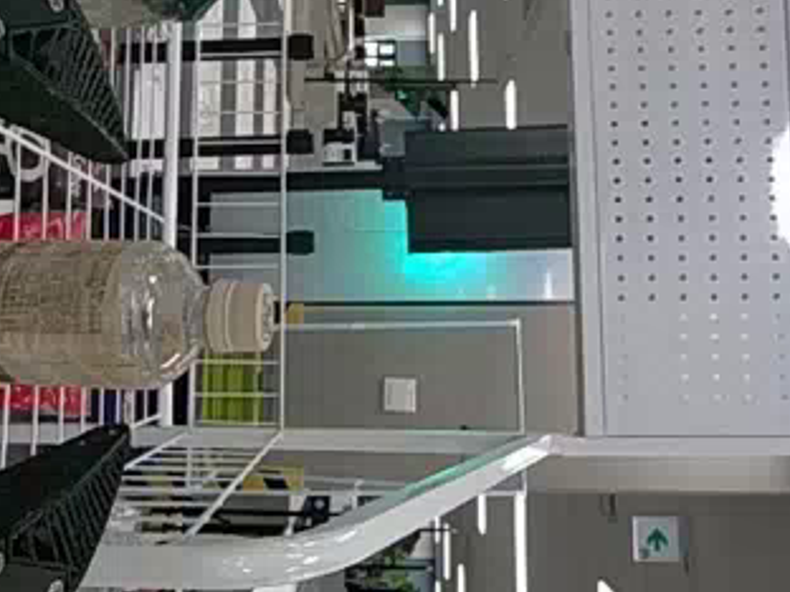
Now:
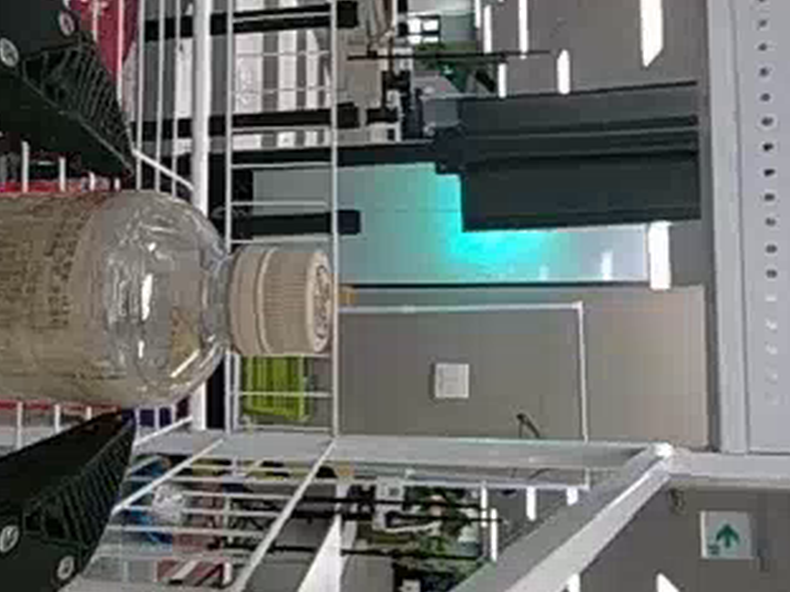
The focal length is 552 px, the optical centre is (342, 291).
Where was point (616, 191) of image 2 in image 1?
[545, 218]
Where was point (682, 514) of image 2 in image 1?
[616, 520]
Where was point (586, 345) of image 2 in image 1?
[524, 360]
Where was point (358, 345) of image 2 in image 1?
[311, 360]
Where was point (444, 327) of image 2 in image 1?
[393, 343]
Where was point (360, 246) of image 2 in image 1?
[313, 266]
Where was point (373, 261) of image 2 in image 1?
[326, 280]
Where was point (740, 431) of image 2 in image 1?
[599, 419]
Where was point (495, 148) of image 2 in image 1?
[436, 177]
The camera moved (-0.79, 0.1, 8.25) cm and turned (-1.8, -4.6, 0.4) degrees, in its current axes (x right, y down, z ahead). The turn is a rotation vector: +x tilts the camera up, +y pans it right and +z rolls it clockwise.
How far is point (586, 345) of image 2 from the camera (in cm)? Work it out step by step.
In image 1: (524, 360)
Lens distortion: small
With the camera's turn undone = (524, 360) rotated by (1.8, 4.6, -0.4) degrees = (574, 343)
Shift in x = 574 − 586 = -12 px
Pixels from centre = 574 − 342 = 232 px
Depth = (focal length × move right − pixels from centre × move ahead) / shift = (552 × (-0.79) − 232 × 8.25) / (-12) = (-436.08 − 1914) / (-12) = -2350.08 / (-12) = 195.8 cm
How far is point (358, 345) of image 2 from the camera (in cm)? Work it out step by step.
In image 1: (311, 360)
Lens distortion: small
With the camera's turn undone = (311, 360) rotated by (1.8, 4.6, -0.4) degrees = (356, 342)
Shift in y = 342 − 345 = -3 px, too small to triangulate
Estimated depth ≈ 205.6 cm
